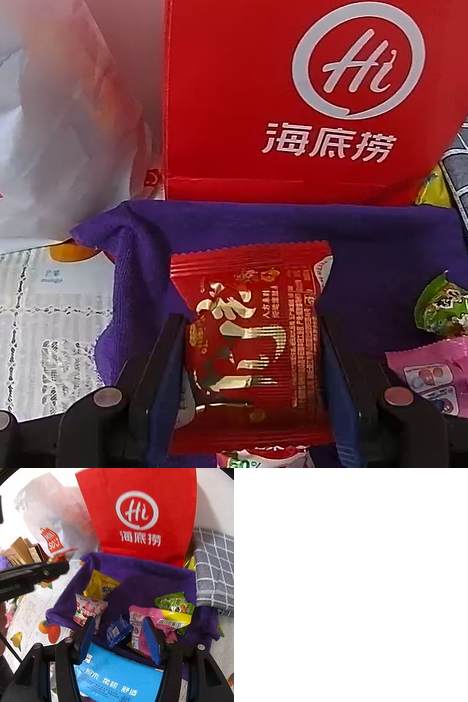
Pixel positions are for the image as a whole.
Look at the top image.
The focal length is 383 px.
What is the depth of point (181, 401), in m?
0.100
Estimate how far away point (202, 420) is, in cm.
10.0
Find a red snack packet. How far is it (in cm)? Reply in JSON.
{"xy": [252, 343], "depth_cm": 10.4}
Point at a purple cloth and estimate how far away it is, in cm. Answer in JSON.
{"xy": [383, 243], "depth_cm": 31.7}
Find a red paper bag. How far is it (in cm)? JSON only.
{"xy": [339, 44], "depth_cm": 19.3}
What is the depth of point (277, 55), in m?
0.197
